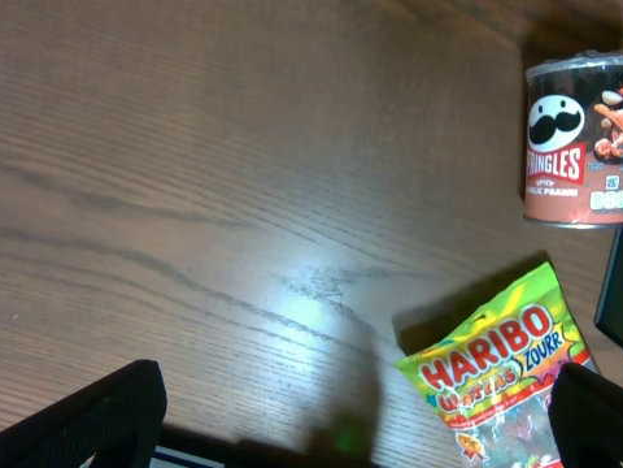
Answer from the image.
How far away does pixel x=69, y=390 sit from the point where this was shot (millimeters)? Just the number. 405
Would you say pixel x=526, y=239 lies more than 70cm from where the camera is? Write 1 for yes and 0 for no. 0
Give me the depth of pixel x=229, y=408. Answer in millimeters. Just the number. 384
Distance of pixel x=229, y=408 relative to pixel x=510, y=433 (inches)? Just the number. 9.5
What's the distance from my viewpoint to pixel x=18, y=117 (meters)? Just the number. 0.361
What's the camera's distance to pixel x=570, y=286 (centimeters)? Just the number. 31.6
